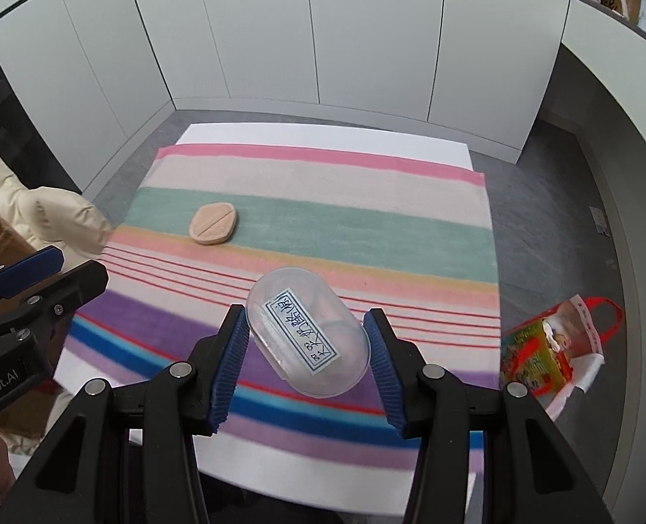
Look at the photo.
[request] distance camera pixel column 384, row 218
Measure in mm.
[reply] 380
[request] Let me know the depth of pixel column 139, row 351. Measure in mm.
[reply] 300
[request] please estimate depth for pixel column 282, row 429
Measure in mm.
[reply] 260
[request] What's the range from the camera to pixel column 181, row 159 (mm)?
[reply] 467
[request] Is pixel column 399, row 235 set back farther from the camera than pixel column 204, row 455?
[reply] Yes.
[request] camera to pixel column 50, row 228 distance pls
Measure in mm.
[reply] 404
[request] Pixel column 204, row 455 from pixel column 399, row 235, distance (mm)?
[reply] 345
